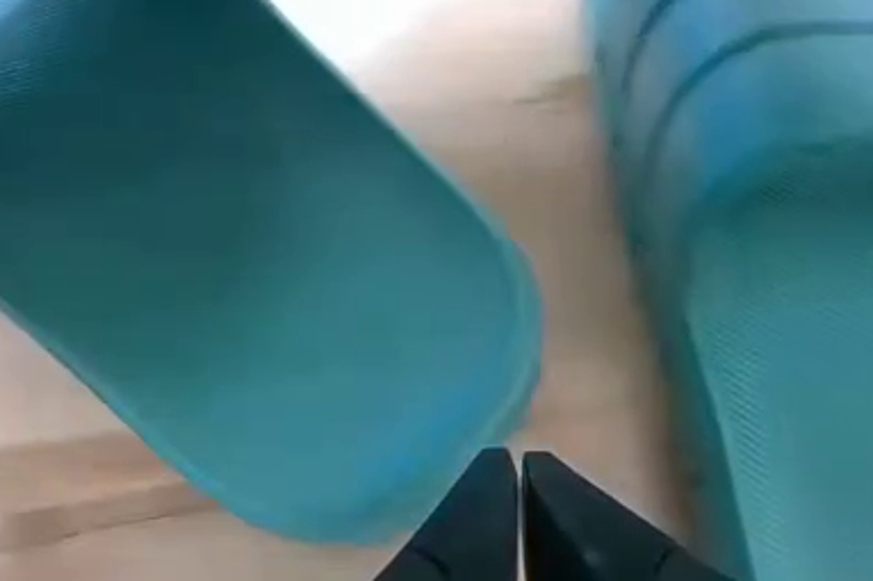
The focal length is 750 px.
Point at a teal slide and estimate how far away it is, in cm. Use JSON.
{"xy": [185, 269], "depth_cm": 16.9}
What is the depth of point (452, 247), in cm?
17.2
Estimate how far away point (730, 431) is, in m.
0.15
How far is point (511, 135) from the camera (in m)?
0.19
